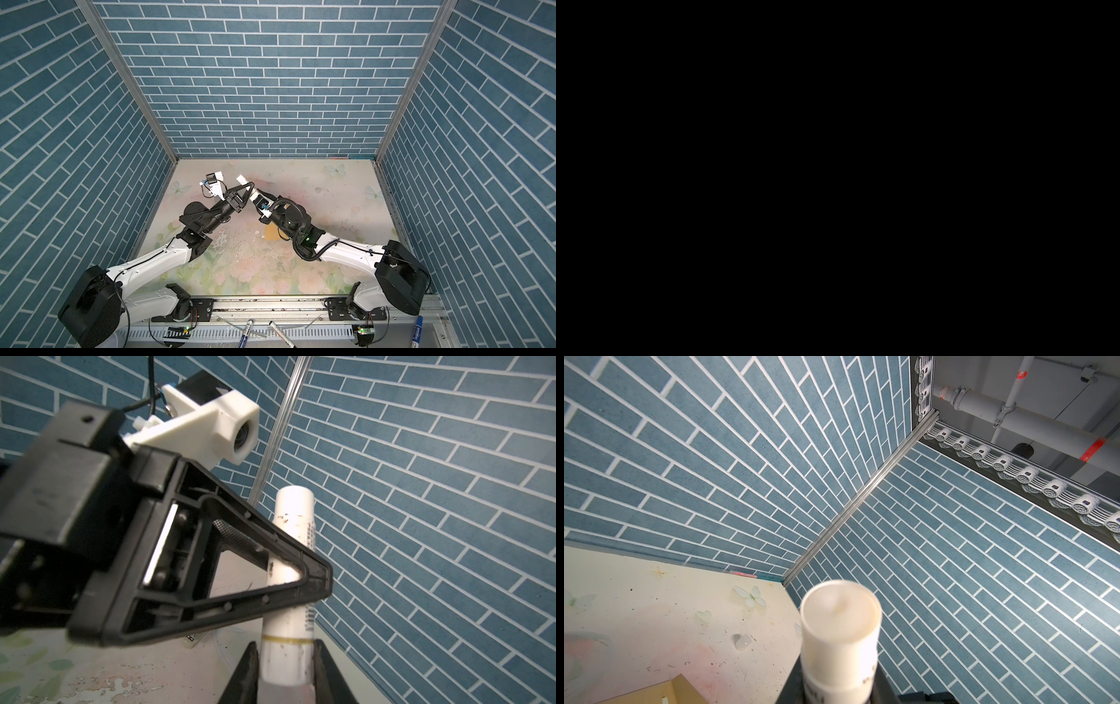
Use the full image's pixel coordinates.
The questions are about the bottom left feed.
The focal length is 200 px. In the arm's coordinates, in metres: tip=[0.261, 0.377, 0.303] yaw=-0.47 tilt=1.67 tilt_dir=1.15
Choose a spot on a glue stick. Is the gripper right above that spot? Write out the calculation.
Glue stick: at (293, 524)
Spot straight below the gripper: (280, 650)
Error right in the image ≈ -0.015 m (measured in the arm's xy plane; from this camera angle, the point appears right of the landing spot)
Error up in the image ≈ 0.026 m
Image right, in the arm's axes = (cos(yaw), sin(yaw)) = (cos(-0.47), sin(-0.47)) = (0.892, -0.453)
Image up, in the arm's axes = (-sin(yaw), cos(yaw)) = (0.453, 0.892)
Move = error right · image right + error up · image up = -0.015 · (0.892, -0.453) + 0.026 · (0.453, 0.892) = (-0.002, 0.030) m
Target = tip + move = (0.261, 0.377) + (-0.002, 0.030) = (0.259, 0.407) m
Length of the move = √((-0.002)² + 0.030²) = 0.030 m
Lined up (within 0.02 m)? 0.030 ≥ 0.02, so no
